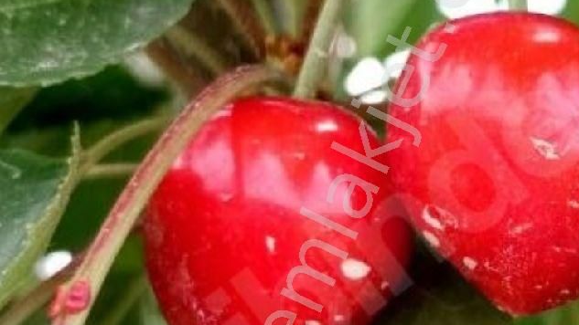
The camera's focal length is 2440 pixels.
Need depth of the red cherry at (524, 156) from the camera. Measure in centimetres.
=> 18.6 cm
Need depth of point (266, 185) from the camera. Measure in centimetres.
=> 19.0 cm
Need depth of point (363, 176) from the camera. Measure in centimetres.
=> 19.3 cm
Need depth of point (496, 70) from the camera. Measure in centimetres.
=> 18.7 cm
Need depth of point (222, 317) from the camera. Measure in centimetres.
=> 19.3 cm
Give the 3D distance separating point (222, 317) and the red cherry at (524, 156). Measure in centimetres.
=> 2.8 cm
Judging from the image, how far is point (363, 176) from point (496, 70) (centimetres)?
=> 1.5 cm
